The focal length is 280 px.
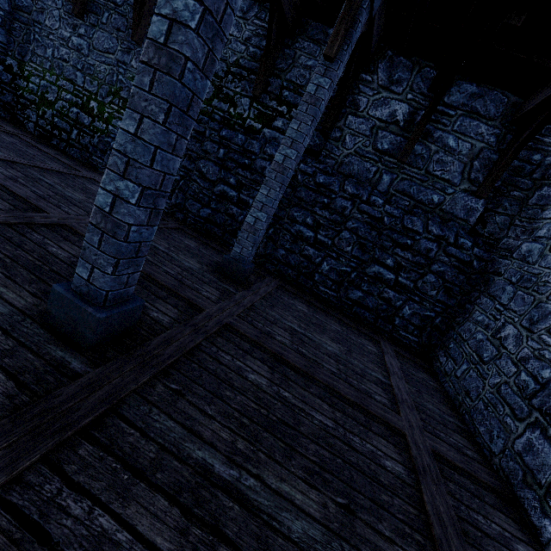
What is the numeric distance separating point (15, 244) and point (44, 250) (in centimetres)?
27

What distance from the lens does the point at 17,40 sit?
9039 mm

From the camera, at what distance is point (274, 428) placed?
99.3 inches

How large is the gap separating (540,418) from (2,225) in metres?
7.16

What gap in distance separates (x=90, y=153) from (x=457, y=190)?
35.5 feet

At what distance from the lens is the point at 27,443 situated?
5.06ft

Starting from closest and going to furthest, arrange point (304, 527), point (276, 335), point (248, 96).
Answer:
point (304, 527) → point (276, 335) → point (248, 96)

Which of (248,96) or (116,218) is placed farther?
(248,96)

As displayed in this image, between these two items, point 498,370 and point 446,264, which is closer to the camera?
point 498,370

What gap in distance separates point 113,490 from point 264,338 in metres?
2.47

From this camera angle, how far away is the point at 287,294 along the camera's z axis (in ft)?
21.0

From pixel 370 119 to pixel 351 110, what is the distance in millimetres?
514

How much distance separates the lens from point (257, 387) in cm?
293

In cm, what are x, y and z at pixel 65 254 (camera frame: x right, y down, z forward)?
(-271, -27, 354)

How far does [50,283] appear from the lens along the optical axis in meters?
2.91

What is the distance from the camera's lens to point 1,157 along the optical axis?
5648 mm

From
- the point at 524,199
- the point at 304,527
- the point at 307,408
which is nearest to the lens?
the point at 304,527

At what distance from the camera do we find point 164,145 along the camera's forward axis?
6.67 ft

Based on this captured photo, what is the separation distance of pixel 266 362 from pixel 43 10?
13.0 m

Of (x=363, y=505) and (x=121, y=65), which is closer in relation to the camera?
(x=363, y=505)

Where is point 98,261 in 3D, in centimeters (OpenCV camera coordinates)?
(-143, -11, 222)

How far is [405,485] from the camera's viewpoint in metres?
2.64

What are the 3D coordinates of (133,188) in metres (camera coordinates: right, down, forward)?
(-1.06, -0.65, 2.05)
